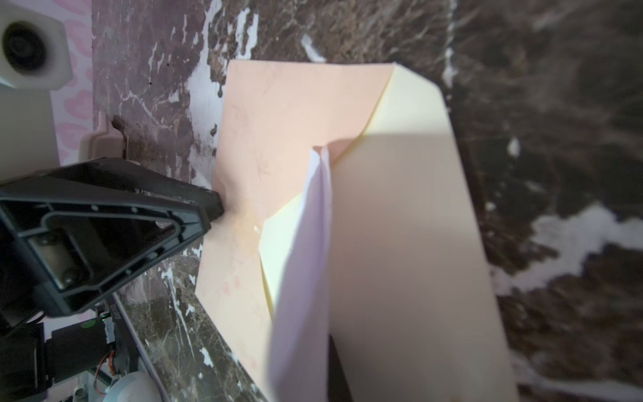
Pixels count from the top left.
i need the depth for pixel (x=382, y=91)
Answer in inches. Around 3.1 inches.
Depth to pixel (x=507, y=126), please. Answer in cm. Its depth is about 5.9 centimeters.
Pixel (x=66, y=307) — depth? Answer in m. Somewhere near 0.113 meters.
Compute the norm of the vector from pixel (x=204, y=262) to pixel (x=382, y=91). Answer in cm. I get 15.9 centimeters.
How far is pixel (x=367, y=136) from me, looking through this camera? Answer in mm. Looks like 83 millimeters.
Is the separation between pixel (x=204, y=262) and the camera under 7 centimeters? No
